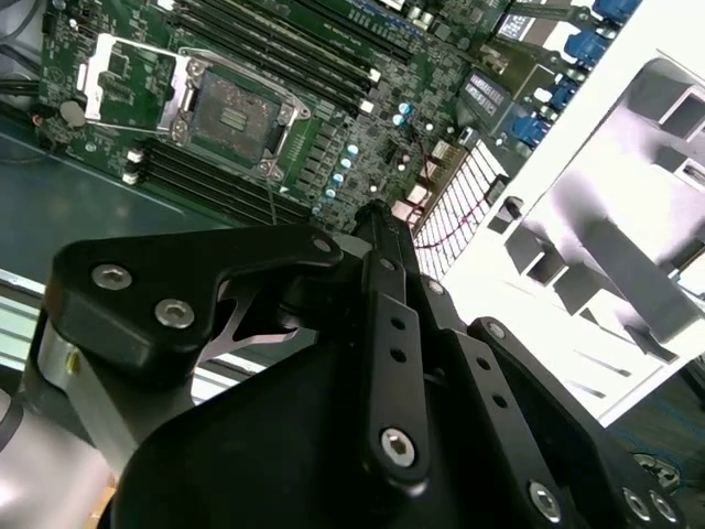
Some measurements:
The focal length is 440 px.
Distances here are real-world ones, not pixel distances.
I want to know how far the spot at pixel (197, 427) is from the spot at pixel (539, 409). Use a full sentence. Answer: A string stretched from the spot at pixel (197, 427) to the spot at pixel (539, 409) would measure 0.078 m.
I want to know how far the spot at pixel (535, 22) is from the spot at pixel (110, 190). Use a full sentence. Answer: A string stretched from the spot at pixel (535, 22) to the spot at pixel (110, 190) would measure 0.344 m.
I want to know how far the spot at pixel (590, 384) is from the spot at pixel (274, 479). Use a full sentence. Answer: A string stretched from the spot at pixel (590, 384) to the spot at pixel (274, 479) would measure 0.535 m.
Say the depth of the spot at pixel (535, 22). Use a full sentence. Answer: The z-distance from the camera to the spot at pixel (535, 22) is 0.297 m.
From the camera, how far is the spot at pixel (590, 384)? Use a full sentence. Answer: The depth of the spot at pixel (590, 384) is 0.498 m.
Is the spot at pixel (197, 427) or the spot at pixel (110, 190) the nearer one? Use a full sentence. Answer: Of the spot at pixel (197, 427) and the spot at pixel (110, 190), the lower depth value goes to the spot at pixel (197, 427).
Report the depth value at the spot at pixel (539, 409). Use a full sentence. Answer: Seen from the camera, the spot at pixel (539, 409) lies at a depth of 0.102 m.
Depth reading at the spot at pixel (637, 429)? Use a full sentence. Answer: From the lens, the spot at pixel (637, 429) is about 1.778 m away.
